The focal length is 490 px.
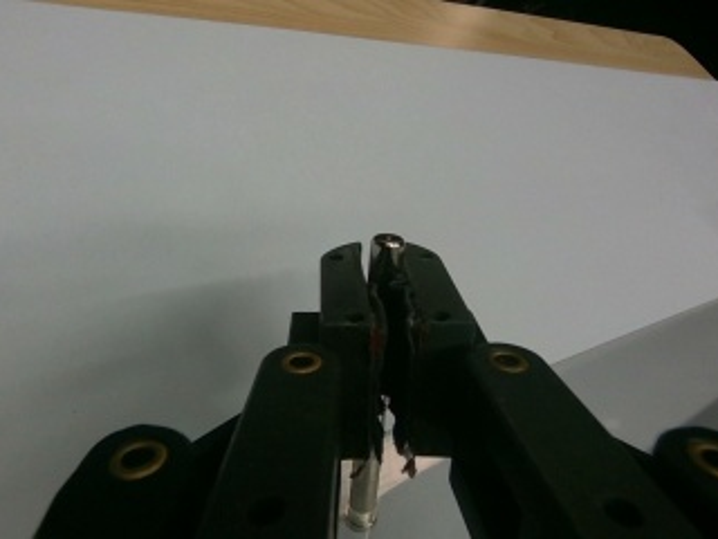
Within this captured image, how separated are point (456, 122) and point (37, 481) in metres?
0.213

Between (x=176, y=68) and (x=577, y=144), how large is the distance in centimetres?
21.2

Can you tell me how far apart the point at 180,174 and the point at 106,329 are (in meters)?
0.057

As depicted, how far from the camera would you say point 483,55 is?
0.942ft

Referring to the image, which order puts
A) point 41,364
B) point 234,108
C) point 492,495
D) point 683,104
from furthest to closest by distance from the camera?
point 683,104
point 234,108
point 41,364
point 492,495

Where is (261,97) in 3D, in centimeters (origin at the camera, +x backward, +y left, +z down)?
(-18.8, 3.8, -6.7)

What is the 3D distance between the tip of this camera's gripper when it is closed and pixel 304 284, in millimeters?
42

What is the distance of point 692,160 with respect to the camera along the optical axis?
33.0cm

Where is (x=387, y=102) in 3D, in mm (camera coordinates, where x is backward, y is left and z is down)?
(-221, -12, -76)

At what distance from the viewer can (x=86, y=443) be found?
0.104 m

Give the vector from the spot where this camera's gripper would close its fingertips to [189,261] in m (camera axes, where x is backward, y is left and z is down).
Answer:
(-0.024, 0.052, -0.010)

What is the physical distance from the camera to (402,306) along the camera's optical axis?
9.2 cm

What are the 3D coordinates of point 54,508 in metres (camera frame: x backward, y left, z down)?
(-0.050, 0.032, 0.025)

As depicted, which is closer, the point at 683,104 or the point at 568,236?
the point at 568,236

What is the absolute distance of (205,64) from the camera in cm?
18.5

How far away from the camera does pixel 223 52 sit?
19.2cm

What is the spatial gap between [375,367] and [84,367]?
73 millimetres

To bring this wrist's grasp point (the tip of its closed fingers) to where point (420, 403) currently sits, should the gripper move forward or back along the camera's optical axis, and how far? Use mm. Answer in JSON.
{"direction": "back", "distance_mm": 32}

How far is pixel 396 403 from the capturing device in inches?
3.54

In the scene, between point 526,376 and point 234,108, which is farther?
point 234,108

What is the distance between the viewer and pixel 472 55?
28.1 cm

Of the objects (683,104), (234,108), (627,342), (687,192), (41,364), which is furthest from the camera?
(683,104)

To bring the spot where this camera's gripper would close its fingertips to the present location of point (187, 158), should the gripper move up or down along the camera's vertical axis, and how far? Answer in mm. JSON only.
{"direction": "up", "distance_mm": 44}

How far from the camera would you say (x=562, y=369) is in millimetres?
179

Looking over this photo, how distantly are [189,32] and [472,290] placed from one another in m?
0.150

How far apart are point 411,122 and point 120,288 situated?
14.7cm

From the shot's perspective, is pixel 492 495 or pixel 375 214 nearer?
pixel 492 495
